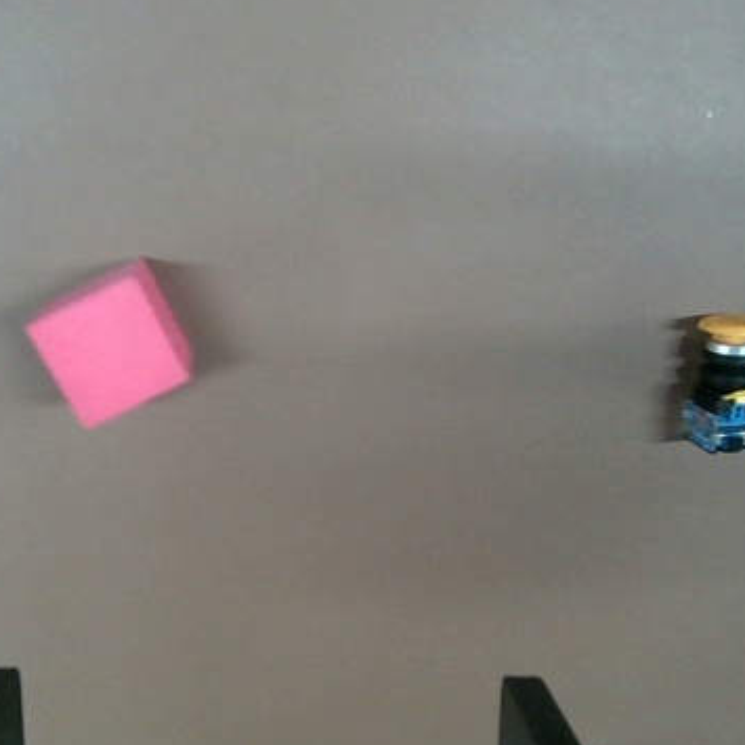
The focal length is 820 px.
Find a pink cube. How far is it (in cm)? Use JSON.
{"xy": [112, 345], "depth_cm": 40.1}
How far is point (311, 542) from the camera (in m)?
0.52
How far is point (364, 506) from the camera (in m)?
0.51
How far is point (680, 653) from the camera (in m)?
0.58
